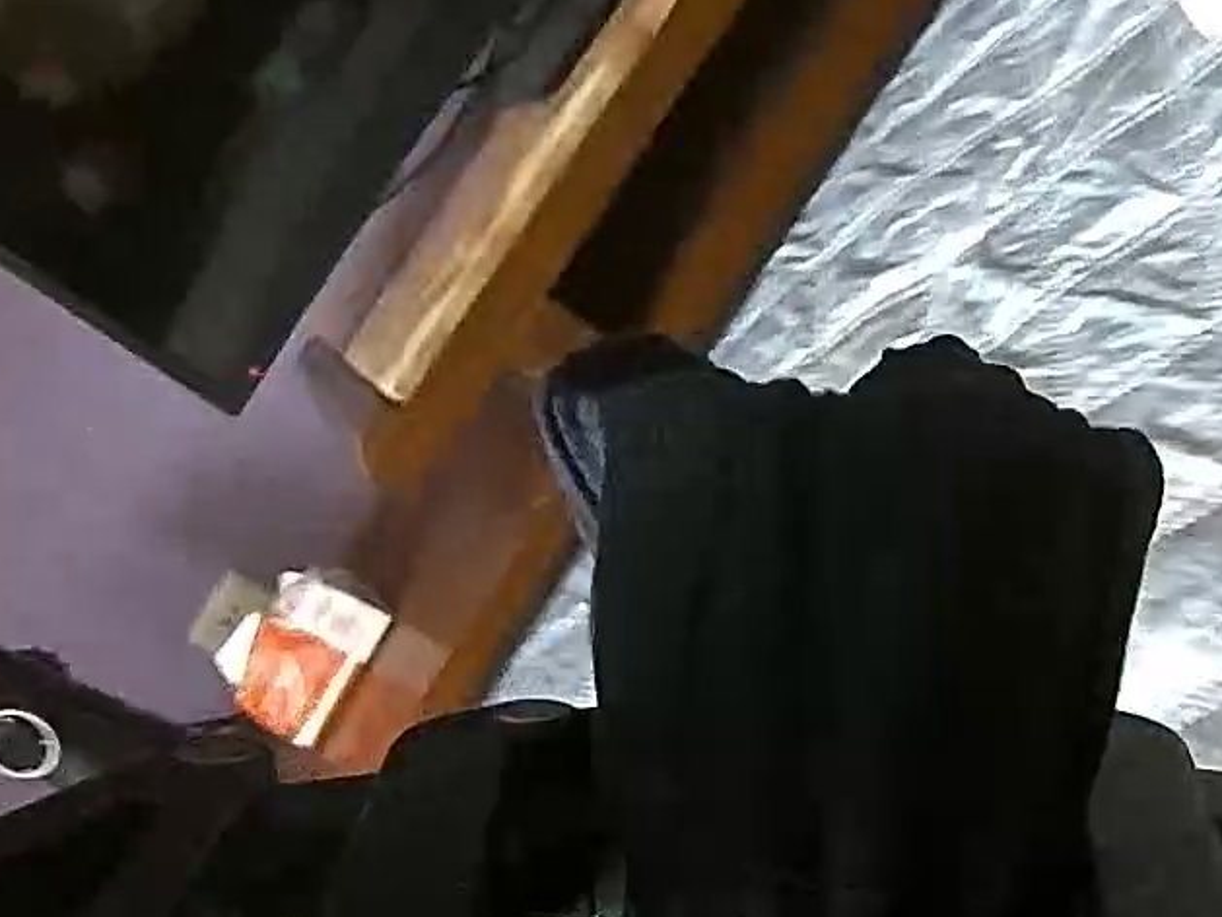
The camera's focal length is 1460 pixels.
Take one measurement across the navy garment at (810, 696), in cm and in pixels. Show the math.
Actual size ≈ 3.2 cm
Edge pixels: (595, 696), (1116, 696)
Size in the image = 1116 - 595 = 521 px
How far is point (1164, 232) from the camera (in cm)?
35.8
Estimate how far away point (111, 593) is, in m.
1.277
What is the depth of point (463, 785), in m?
0.084
